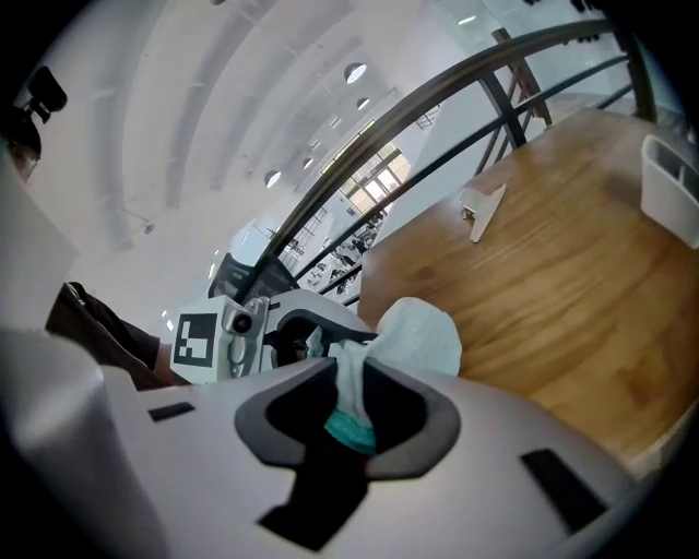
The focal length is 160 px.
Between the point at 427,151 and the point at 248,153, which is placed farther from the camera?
the point at 248,153

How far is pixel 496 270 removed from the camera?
0.673 ft

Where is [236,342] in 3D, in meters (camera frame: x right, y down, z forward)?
(-0.107, 0.064, 0.132)

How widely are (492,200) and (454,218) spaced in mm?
94

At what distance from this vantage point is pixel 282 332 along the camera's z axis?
15.2 cm

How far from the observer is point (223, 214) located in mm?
4096

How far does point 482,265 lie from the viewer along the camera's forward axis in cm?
22.9

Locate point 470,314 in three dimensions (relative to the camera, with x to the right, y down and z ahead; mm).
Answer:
(178, 59, 206)

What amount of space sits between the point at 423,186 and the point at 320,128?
4.977 m

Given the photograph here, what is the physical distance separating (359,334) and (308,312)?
5.1 cm

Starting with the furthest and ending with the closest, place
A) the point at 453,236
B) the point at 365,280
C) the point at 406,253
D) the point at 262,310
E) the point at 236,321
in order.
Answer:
the point at 365,280
the point at 406,253
the point at 453,236
the point at 262,310
the point at 236,321

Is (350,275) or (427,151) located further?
(427,151)

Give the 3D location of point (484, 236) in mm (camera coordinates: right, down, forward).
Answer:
(254, -72, 252)

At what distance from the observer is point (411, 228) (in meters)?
0.457

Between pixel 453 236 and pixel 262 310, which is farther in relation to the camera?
pixel 453 236

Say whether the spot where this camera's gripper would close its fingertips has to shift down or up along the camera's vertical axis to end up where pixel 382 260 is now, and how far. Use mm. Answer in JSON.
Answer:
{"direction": "up", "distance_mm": 95}

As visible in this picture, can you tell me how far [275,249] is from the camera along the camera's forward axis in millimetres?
777

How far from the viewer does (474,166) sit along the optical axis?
1475mm

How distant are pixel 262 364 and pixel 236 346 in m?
0.030

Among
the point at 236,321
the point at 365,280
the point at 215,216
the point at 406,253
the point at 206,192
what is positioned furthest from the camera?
the point at 215,216

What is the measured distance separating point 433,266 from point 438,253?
3.5 centimetres

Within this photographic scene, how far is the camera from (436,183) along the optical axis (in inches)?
68.64

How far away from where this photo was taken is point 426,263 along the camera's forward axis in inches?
13.16

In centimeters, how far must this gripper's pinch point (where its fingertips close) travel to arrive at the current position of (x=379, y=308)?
27.1

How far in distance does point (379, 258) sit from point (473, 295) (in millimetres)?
305

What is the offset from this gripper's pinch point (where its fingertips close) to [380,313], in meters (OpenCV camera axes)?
(0.077, 0.034, 0.245)

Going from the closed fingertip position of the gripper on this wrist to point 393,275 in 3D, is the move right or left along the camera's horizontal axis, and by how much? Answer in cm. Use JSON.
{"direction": "right", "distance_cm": 11.7}
